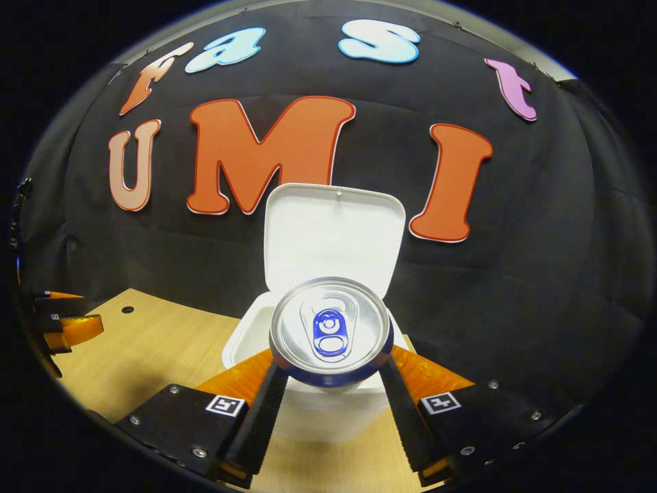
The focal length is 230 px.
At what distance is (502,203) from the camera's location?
15.23 inches

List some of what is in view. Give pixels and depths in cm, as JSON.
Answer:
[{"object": "lid", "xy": [333, 233], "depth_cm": 29.2}, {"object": "blue pop can", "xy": [330, 330], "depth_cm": 9.5}]

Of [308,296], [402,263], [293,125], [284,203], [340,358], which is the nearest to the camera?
[340,358]

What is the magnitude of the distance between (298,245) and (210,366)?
1.522 ft

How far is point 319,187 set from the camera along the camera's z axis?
26.6 centimetres

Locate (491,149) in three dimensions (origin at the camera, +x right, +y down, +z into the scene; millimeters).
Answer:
(355, -245, 336)

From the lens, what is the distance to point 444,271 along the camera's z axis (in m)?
0.491

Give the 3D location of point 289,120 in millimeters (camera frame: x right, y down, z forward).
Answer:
(-73, -266, 343)

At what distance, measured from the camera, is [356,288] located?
0.109 m

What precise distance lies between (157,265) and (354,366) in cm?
73.8

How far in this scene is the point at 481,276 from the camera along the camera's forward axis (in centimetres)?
48.3

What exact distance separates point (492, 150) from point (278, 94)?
46.6 cm

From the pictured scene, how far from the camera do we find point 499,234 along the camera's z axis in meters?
0.424

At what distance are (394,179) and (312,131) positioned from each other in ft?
0.618

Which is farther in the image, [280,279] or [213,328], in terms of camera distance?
[213,328]

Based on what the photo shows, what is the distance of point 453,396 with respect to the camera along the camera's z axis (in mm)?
58

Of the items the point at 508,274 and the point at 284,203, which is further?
the point at 508,274

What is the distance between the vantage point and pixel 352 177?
397mm
